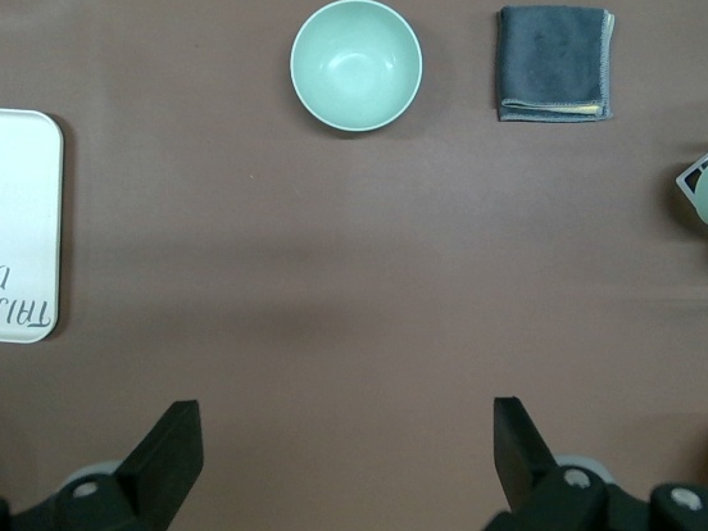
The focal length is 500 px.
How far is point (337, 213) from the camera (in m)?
0.567
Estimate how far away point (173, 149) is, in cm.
56.6
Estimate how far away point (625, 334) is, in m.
0.568
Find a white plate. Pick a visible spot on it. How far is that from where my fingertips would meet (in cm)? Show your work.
Where the fingertips would meet: at (348, 405), depth ≈ 16.4 cm
White plate: at (14, 145), depth ≈ 56.3 cm
Forward = object depth - fingertip depth = 56.3 - 16.4 = 39.9 cm
Right of the fingertips ≈ -40.9 cm
Down from the fingertips ≈ -15.1 cm
Straight-line distance = sqrt(forward^2 + right^2 + down^2) = sqrt(39.9^2 + (-40.9)^2 + (-15.1)^2) = 59.1 cm
